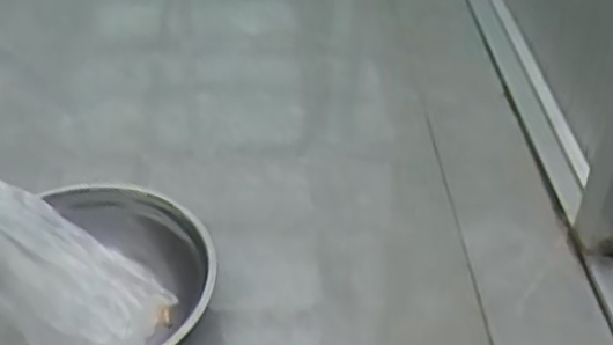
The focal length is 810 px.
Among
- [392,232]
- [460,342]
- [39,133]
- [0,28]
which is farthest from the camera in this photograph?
[0,28]

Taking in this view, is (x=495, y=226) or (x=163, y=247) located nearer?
(x=163, y=247)

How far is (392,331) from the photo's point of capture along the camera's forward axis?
31.63 inches

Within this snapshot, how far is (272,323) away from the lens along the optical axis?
2.796 ft

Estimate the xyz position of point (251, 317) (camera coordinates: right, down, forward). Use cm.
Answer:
(-6.0, 15.8, 87.6)

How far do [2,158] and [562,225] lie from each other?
73.4cm

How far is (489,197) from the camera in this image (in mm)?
961

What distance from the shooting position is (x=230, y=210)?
1.03m

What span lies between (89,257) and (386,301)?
0.994 ft

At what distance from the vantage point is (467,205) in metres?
0.97

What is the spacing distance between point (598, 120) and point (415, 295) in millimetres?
278

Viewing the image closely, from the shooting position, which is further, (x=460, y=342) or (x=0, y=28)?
(x=0, y=28)

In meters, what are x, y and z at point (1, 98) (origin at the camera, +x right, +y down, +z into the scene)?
(-0.432, -0.104, 1.138)

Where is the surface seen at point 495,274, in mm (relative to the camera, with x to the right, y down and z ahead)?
(210, 114, 901)

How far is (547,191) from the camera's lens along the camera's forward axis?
0.98 meters

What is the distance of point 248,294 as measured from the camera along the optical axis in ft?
3.02

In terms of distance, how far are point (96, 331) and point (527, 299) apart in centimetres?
44.8

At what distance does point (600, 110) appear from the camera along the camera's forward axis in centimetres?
87.5

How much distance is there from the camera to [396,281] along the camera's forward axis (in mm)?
846

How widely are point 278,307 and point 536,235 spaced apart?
30.5 centimetres

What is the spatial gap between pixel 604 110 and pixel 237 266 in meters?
0.45

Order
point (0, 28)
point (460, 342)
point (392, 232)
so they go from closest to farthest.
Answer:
point (460, 342) < point (392, 232) < point (0, 28)

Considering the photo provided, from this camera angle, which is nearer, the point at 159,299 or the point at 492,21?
the point at 159,299
